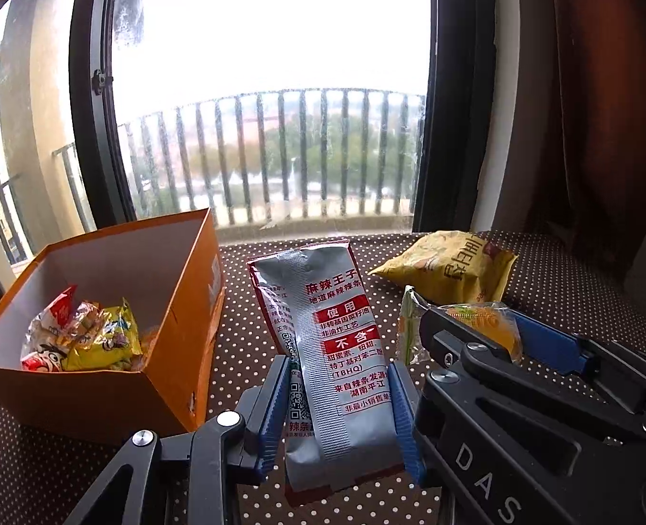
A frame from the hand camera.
Relative to the camera, is the surface at x=314, y=148 nearer than the surface at x=371, y=377?
A. Yes
B. No
Answer:
B.
How far from the camera would you say the surface at x=170, y=138 is?
A. 33 cm
B. 56 cm
C. 94 cm
Answer:
B.
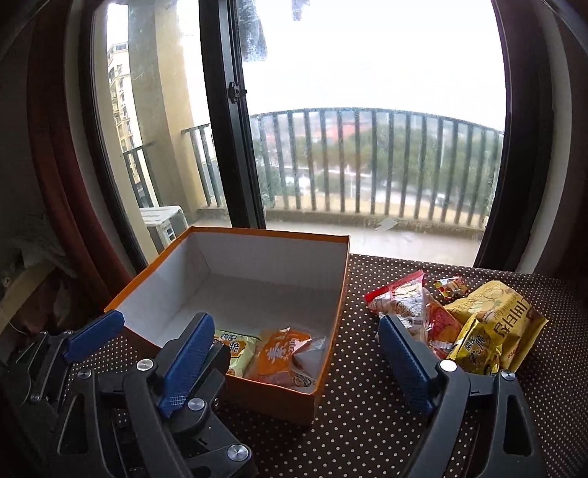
Relative to the camera, is the surface at x=131, y=112 nearer than the surface at x=225, y=436?
A. Yes
B. No
Answer:
B.
How far from the camera would you say the surface at x=402, y=295 is?
A. 47 cm
B. 30 cm
Answer:
B.
